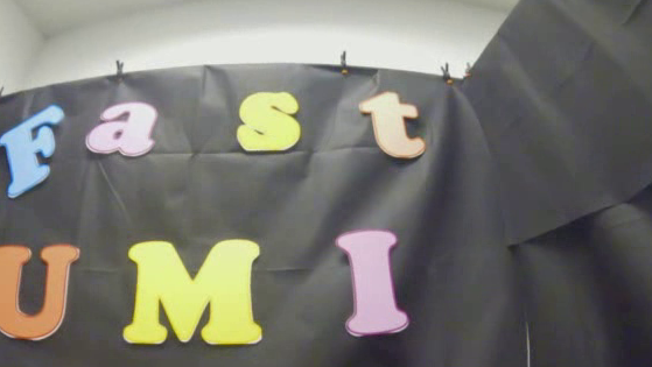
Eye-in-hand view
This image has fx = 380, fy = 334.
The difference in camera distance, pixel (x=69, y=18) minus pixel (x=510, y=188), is 71.3 centimetres.
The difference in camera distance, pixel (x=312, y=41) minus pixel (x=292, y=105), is 59.0 centimetres.
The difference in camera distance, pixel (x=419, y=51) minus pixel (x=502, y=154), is 76.3 centimetres.
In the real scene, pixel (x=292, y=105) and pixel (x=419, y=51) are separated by 101.3 centimetres, point to point.
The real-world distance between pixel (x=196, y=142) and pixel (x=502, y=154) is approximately 88.0 centimetres.
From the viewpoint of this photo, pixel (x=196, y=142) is 104.0 centimetres away.
